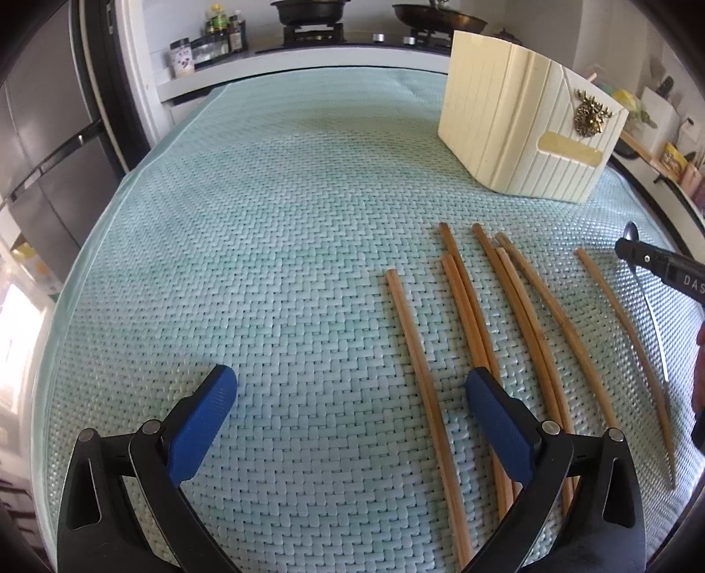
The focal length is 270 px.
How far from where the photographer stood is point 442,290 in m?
0.137

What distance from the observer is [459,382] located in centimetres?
10.9

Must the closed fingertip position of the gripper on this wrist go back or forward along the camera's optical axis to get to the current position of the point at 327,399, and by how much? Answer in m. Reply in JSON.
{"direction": "back", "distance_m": 0.024}

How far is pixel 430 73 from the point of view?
46.7cm

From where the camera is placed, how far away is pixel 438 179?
0.197 m

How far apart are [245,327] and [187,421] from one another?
0.061 m

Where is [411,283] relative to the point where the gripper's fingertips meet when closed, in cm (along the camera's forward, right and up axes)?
(0.9, 3.2, 3.9)

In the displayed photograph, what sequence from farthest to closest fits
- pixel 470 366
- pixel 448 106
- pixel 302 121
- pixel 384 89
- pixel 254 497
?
1. pixel 384 89
2. pixel 302 121
3. pixel 448 106
4. pixel 470 366
5. pixel 254 497

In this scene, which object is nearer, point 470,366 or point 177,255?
point 470,366

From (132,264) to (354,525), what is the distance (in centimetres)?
20.4

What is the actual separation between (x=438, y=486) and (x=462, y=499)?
0.49 inches

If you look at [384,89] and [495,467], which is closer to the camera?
[495,467]

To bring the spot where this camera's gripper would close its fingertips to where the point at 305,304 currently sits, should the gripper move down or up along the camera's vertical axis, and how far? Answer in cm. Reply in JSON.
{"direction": "up", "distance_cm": 2.9}

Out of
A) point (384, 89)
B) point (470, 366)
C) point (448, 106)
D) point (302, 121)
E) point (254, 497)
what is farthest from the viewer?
point (384, 89)

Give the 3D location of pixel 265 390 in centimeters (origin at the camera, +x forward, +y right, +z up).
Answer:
(10.7, -3.6, -4.2)

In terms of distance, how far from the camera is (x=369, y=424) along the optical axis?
0.328 feet

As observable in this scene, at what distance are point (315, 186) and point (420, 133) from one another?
150 millimetres

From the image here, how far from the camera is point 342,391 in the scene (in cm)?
10.8

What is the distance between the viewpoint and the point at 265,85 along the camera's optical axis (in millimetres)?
397

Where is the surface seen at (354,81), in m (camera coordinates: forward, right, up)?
(0.389, 0.008, 0.382)

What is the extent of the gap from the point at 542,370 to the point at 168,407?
7.06 inches

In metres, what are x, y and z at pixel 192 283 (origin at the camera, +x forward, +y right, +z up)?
(0.139, -0.091, 0.005)

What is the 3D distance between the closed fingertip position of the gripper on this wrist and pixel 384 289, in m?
0.040

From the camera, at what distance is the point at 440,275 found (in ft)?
0.468

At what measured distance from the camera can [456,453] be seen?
0.300ft

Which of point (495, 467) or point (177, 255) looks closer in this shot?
point (495, 467)

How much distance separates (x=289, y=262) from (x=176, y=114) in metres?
0.695
